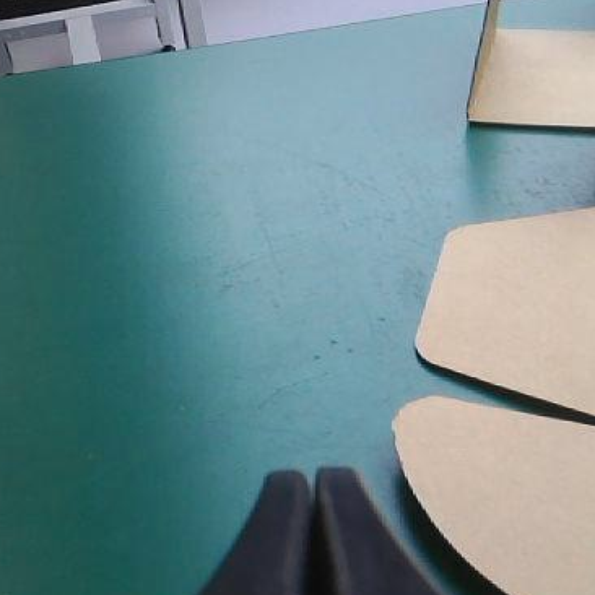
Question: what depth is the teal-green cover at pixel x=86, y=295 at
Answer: 460 mm

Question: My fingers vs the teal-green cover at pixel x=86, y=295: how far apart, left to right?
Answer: left 123 mm

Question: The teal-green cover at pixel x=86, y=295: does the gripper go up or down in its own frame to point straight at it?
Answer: down

